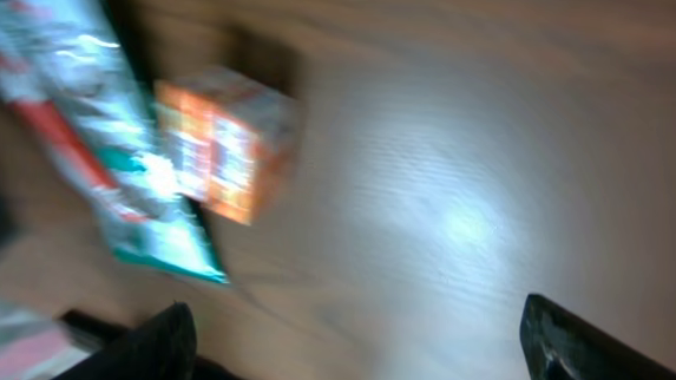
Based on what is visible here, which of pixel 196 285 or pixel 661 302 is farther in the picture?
pixel 196 285

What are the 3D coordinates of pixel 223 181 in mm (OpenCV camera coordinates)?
(-69, -5, 236)

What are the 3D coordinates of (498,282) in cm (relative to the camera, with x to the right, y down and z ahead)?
(10.5, 6.1, 24.7)

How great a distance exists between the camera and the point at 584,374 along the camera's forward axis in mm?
68

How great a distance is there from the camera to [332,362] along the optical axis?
0.369m

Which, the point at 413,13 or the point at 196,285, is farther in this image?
the point at 196,285

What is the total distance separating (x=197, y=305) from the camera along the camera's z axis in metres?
0.424

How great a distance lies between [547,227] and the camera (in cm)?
21.6

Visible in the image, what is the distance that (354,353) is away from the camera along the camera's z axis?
0.347 meters

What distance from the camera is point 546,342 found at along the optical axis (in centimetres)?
8.0

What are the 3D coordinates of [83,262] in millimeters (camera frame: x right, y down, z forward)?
(-326, 93, 496)

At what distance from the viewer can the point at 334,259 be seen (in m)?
0.301

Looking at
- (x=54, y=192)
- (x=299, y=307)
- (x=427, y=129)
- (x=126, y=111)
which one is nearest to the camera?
(x=427, y=129)

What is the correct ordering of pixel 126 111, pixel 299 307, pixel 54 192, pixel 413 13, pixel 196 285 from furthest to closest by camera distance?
pixel 54 192 > pixel 196 285 > pixel 299 307 > pixel 126 111 > pixel 413 13

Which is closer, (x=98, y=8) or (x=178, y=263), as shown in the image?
(x=98, y=8)

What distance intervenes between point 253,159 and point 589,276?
20.8cm

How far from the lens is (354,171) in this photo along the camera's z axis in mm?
255

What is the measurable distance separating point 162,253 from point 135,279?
0.126 meters

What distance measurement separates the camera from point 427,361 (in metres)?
0.311

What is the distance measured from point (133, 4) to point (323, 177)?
17.8cm

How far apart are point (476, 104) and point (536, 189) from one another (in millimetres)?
59

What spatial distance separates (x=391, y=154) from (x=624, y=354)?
18.3cm

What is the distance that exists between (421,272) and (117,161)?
0.251 metres
